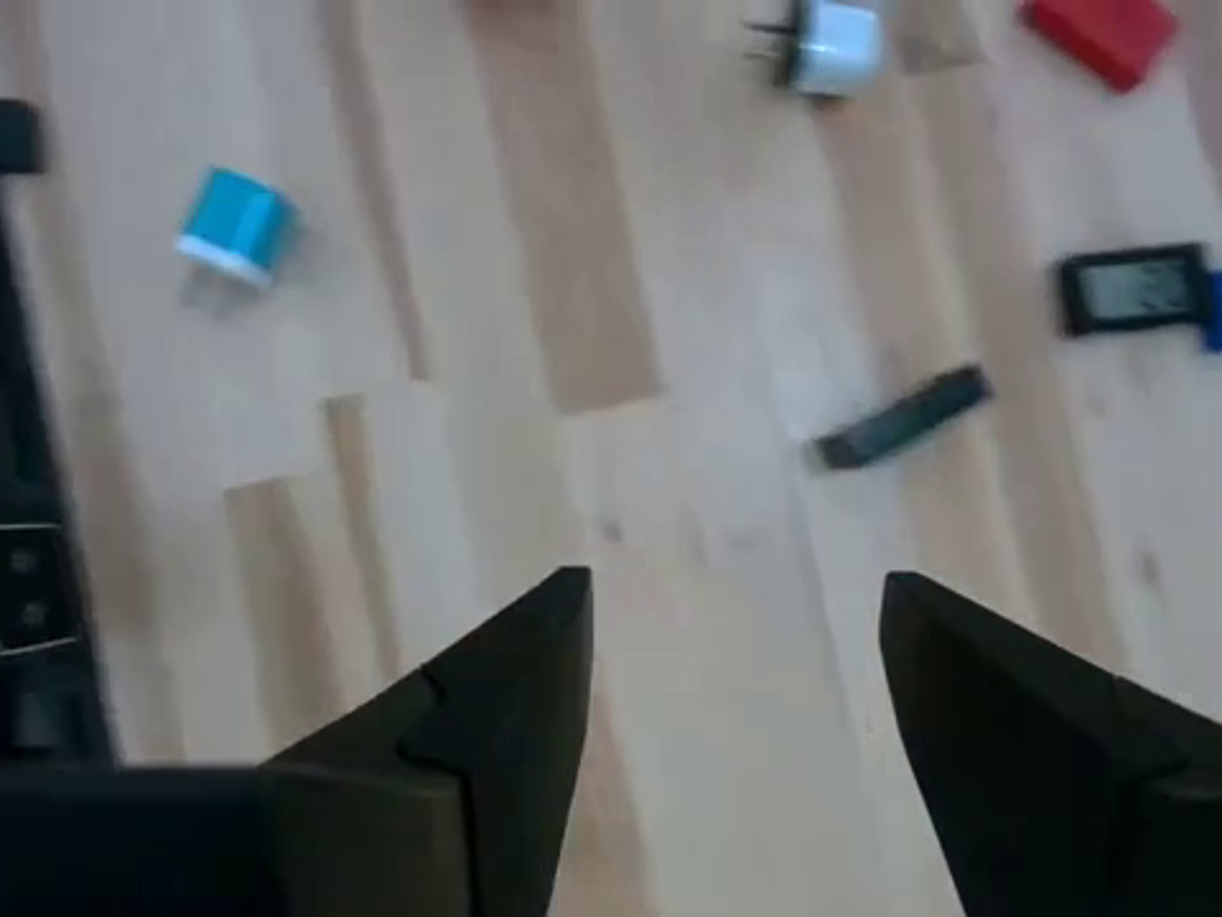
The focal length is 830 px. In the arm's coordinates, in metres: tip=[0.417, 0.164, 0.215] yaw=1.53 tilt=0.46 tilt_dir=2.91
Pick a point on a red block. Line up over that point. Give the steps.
Red block: pixel (1101, 36)
Spot straight below the gripper: (637, 562)
Gap right in the image ≈ 0.197 m
Gap up in the image ≈ 0.226 m
Image right, in the arm's axes = (cos(yaw), sin(yaw)) = (cos(1.53), sin(1.53)) = (0.041, 0.999)
Image up, in the arm's axes = (-sin(yaw), cos(yaw)) = (-0.999, 0.041)
Move = gap right × image right + gap up × image up = 0.197 × (0.041, 0.999) + 0.226 × (-0.999, 0.041) = (-0.218, 0.206) m
New position = tip + move = (0.417, 0.164) + (-0.218, 0.206) = (0.199, 0.370) m
Length of the move = √((-0.218)² + 0.206²) = 0.300 m
Lined up before the move (within 0.02 m)? 0.300 ≥ 0.02, so no
